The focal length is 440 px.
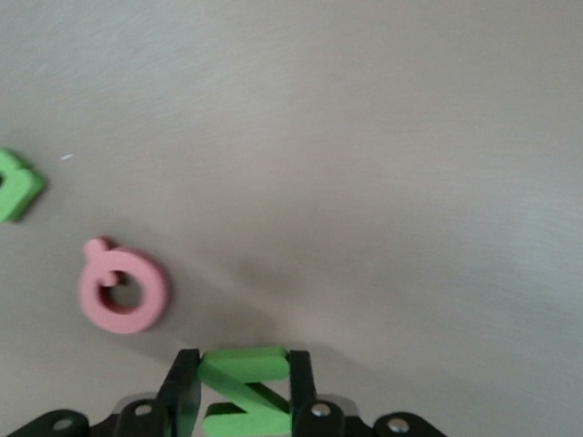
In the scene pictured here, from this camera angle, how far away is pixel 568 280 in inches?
6.68

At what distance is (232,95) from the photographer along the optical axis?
161mm

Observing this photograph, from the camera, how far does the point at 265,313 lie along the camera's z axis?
17.3 cm

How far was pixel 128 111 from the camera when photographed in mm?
162

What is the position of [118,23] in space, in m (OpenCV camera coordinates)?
(-0.063, -0.071, 0.157)

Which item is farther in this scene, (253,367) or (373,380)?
(373,380)

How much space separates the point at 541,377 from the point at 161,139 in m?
0.17

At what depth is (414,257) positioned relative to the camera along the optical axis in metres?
0.17

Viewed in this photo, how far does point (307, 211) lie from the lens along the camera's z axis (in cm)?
16.7

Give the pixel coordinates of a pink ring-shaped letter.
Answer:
(121,292)

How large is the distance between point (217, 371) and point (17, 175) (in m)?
0.10

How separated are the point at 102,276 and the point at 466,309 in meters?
0.14

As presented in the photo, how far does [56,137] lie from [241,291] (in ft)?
0.30

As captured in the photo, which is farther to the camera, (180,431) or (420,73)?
(420,73)

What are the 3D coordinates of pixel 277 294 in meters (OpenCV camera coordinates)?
(-0.005, 0.030, 0.172)

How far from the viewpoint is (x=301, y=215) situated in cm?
16.7

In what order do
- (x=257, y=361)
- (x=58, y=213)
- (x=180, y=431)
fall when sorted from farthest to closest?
(x=58, y=213), (x=257, y=361), (x=180, y=431)

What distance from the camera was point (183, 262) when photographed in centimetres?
17.0
